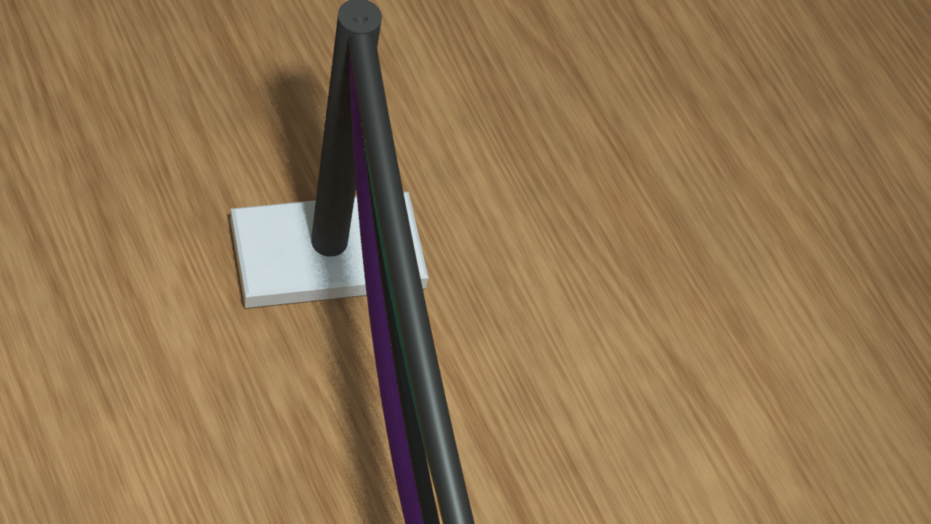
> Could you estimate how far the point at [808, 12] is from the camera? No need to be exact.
Approximately 1.14 metres.
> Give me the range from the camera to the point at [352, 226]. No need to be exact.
I'd say 0.99 metres.
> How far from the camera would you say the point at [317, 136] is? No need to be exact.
Looks like 1.04 metres.
